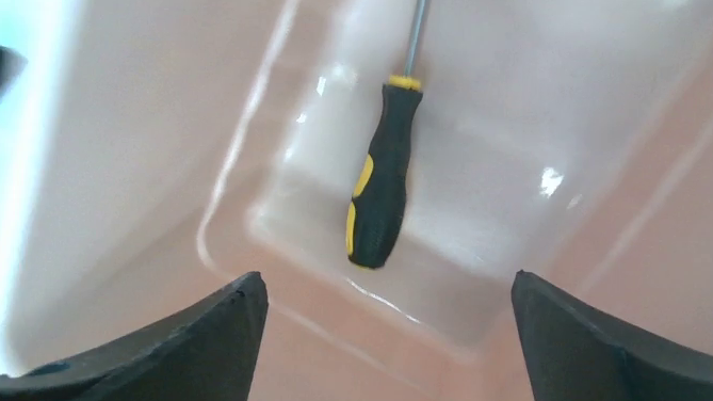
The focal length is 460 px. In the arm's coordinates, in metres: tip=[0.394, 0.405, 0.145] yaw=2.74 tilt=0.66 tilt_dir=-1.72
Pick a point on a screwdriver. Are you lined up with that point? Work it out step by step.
Screwdriver: at (379, 188)
Where the gripper would land if lowered straight down: (434, 203)
Gap right in the image ≈ -0.028 m
Gap up in the image ≈ 0.011 m
Image right, in the arm's axes = (cos(yaw), sin(yaw)) = (cos(2.74), sin(2.74)) = (-0.920, 0.391)
Image up, in the arm's axes = (-sin(yaw), cos(yaw)) = (-0.391, -0.920)
Move = gap right × image right + gap up × image up = -0.028 × (-0.920, 0.391) + 0.011 × (-0.391, -0.920) = (0.021, -0.021) m
Goal = tip + move = (0.394, 0.405) + (0.021, -0.021) = (0.415, 0.384) m
Length of the move = √(0.021² + (-0.021)²) = 0.030 m
Lined up (within 0.02 m)? 0.030 ≥ 0.02, so no
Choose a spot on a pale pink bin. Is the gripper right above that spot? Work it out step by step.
Pale pink bin: at (689, 177)
Where the gripper would land if lowered straight down: (434, 203)
Gap right in the image ≈ 0.112 m
Gap up in the image ≈ 0.026 m
Image right, in the arm's axes = (cos(yaw), sin(yaw)) = (cos(2.74), sin(2.74)) = (-0.920, 0.391)
Image up, in the arm's axes = (-sin(yaw), cos(yaw)) = (-0.391, -0.920)
Move = gap right × image right + gap up × image up = 0.112 × (-0.920, 0.391) + 0.026 × (-0.391, -0.920) = (-0.113, 0.020) m
Goal = tip + move = (0.394, 0.405) + (-0.113, 0.020) = (0.281, 0.425) m
Length of the move = √((-0.113)² + 0.020²) = 0.115 m
Lined up (within 0.02 m)? 0.115 ≥ 0.02, so no
